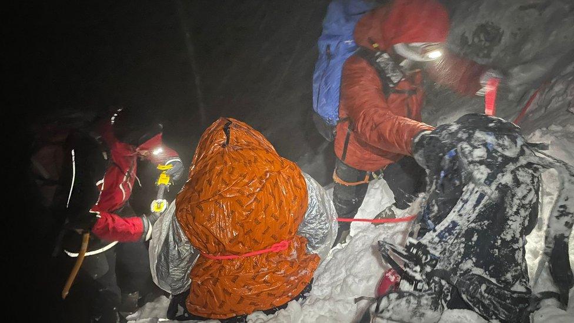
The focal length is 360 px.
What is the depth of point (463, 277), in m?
1.49
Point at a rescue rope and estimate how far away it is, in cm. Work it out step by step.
Location: (269, 249)
Endpoints: (202, 255), (288, 246)
Size in the image = √((288 - 202)² + (255 - 246)²) = 86 px
Physical size ≈ 42.5 cm
Depth = focal length × physical size / size in the image = 360 × 42.5 / 86 = 177.9 cm
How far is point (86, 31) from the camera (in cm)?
180.4
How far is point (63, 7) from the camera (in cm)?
173.1
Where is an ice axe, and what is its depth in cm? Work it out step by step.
Location: (76, 265)
Endpoints: (63, 299), (89, 232)
Size in the image = √((89 - 63)² + (299 - 232)²) = 72 px
Physical size ≈ 45.4 cm
Depth = focal length × physical size / size in the image = 360 × 45.4 / 72 = 227.0 cm
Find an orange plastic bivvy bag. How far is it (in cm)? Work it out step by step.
Location: (243, 223)
Endpoints: (234, 119), (250, 312)
Size in the image = √((250 - 234)² + (312 - 119)²) = 194 px
Physical size ≈ 92.1 cm
Depth = focal length × physical size / size in the image = 360 × 92.1 / 194 = 170.9 cm
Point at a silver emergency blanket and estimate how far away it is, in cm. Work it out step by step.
Location: (184, 256)
Endpoints: (149, 259), (334, 215)
Size in the image = √((334 - 149)² + (259 - 215)²) = 190 px
Physical size ≈ 103.9 cm
Depth = focal length × physical size / size in the image = 360 × 103.9 / 190 = 196.9 cm
